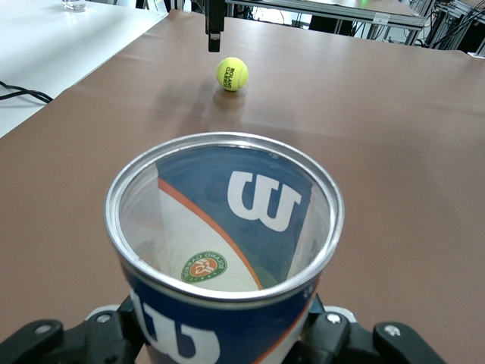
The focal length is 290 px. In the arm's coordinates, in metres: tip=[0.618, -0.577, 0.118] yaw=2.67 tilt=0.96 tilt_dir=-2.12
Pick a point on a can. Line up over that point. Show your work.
Can: pixel (224, 221)
Where the gripper would land: (226, 296)
Error right in the picture ≈ -0.003 m
Error up in the picture ≈ 0.022 m
Picture right, in the arm's axes = (cos(yaw), sin(yaw)) = (cos(2.67), sin(2.67)) = (-0.891, 0.454)
Picture up, in the arm's axes = (-sin(yaw), cos(yaw)) = (-0.454, -0.891)
Move = error right * picture right + error up * picture up = -0.003 * (-0.891, 0.454) + 0.022 * (-0.454, -0.891) = (-0.007, -0.021) m
New position = tip + move = (0.618, -0.577) + (-0.007, -0.021) = (0.611, -0.598) m
Distance to move = sqrt((-0.007)^2 + (-0.021)^2) = 0.022 m
Lined up to begin with (within 0.02 m)? 0.022 >= 0.02, so no
